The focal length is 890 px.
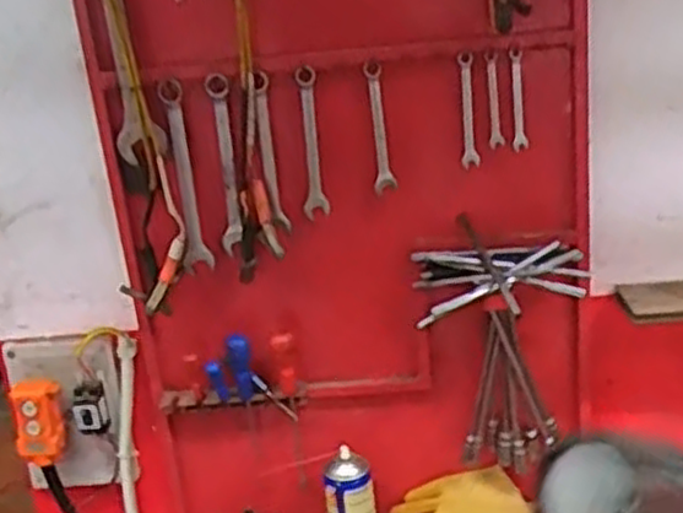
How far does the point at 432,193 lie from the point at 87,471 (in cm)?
60.7

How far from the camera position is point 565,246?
3.482 ft

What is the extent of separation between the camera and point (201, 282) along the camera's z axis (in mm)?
1124

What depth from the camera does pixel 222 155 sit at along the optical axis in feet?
3.481

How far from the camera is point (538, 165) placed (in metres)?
1.061

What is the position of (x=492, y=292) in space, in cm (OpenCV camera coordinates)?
(17.5, 4.2, 103.2)

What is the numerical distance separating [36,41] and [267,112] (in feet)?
0.968

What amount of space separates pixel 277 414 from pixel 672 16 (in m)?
0.703

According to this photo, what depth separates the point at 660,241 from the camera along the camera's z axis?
1.104 m

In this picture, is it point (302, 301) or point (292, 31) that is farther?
point (302, 301)

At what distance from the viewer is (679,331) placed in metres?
1.114

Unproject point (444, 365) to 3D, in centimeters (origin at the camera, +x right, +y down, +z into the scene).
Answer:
(13.5, 14.2, 116.4)

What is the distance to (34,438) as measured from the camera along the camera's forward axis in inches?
46.29

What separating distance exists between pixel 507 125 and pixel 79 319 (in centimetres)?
58.9

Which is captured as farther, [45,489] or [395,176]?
[45,489]

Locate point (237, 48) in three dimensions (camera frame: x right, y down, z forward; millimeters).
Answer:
(-119, -237, 1023)

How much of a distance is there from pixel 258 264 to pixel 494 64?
0.367 m

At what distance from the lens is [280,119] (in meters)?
1.054

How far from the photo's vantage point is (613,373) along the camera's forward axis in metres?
1.155

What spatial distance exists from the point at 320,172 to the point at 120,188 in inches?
9.72
